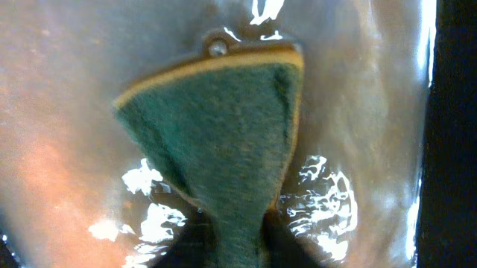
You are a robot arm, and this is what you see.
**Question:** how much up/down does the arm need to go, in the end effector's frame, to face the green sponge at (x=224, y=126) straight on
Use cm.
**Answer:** 3.7 up

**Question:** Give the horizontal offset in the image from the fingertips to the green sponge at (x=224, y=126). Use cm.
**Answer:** 0.4 left

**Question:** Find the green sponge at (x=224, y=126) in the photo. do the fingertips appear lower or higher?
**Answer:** lower

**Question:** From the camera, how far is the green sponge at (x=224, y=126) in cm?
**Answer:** 8.8

